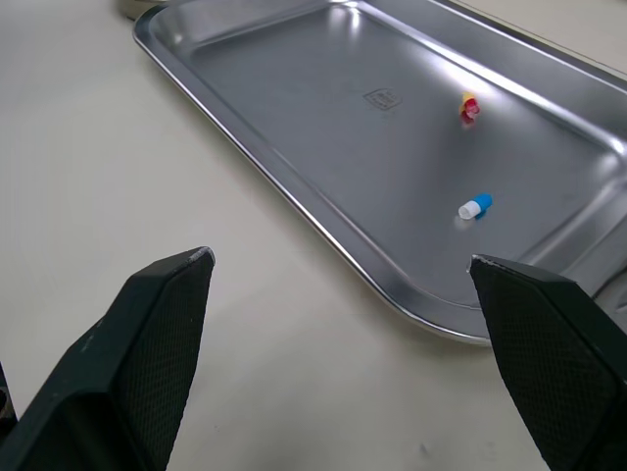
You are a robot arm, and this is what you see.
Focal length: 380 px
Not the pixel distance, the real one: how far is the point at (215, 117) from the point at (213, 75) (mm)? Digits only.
78
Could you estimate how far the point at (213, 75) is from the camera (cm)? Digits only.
25.0
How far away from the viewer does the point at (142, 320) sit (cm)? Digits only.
6.3
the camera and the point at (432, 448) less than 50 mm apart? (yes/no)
no
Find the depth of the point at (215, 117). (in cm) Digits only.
19.0
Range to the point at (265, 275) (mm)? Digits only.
160
